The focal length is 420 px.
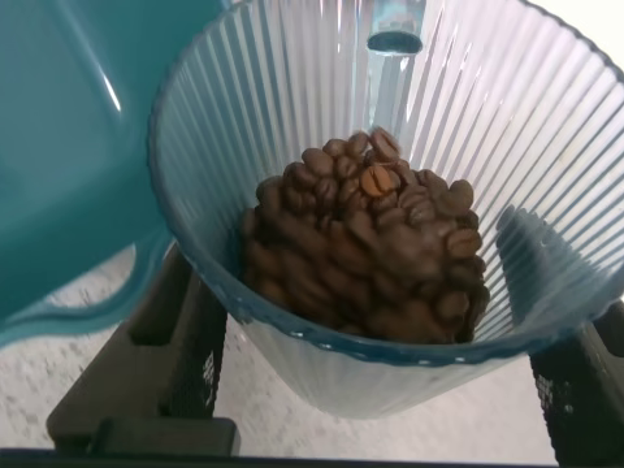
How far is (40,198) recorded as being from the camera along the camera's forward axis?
0.204 meters

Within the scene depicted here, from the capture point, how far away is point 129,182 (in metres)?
0.216

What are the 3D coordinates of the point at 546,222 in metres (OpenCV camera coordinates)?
(0.063, -0.003, 0.109)

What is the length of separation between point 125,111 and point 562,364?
224 millimetres

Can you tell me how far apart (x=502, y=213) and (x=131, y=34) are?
0.634 feet

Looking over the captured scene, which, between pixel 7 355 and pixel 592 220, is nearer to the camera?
pixel 592 220

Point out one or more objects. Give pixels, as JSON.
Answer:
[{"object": "cup", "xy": [410, 195]}]

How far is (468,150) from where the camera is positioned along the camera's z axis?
0.133m

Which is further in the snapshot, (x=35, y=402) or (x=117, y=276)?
(x=35, y=402)

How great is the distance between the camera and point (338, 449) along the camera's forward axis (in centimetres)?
32.2

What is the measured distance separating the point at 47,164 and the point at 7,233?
0.037 meters

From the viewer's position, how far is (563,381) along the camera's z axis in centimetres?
8.6

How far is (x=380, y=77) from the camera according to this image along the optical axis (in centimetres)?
13.5

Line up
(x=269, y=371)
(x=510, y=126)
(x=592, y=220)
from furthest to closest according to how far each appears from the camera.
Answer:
(x=269, y=371) > (x=510, y=126) > (x=592, y=220)

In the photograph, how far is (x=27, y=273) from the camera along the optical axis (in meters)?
0.165

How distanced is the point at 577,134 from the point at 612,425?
0.224ft

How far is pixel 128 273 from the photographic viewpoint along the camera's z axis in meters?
0.162

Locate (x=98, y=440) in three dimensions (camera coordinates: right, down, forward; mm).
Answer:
(-31, 30, 62)
